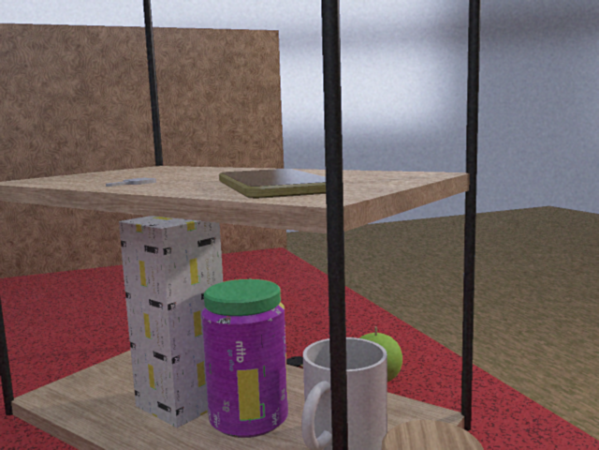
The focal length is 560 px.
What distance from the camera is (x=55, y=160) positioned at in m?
1.174

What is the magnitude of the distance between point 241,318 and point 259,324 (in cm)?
1.7

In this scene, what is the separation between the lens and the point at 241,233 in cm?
133.8

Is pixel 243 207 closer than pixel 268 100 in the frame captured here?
Yes

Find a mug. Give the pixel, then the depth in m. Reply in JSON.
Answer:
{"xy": [359, 395], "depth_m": 0.462}

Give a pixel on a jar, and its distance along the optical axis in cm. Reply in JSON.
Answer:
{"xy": [245, 357], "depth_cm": 49.1}

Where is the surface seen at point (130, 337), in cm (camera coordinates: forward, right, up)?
(56.1, -17.0, -11.3)

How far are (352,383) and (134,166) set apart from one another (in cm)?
91.0

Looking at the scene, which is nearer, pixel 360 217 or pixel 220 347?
pixel 360 217

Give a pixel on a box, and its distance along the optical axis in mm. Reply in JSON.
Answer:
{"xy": [168, 311], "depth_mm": 511}

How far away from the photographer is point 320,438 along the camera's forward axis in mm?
462

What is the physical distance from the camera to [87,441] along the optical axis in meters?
0.517

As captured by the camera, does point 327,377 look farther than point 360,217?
Yes

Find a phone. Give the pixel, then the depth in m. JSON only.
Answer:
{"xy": [273, 183], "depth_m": 0.384}

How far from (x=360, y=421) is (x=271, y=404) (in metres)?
0.087

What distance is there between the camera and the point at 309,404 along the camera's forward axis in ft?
1.443

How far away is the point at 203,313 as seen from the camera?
1.678 feet

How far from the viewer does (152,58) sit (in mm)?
712

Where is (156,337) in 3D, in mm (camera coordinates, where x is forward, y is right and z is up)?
(529, -136, -106)

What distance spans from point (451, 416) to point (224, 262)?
0.777 m

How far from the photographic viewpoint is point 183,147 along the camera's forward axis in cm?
126.1
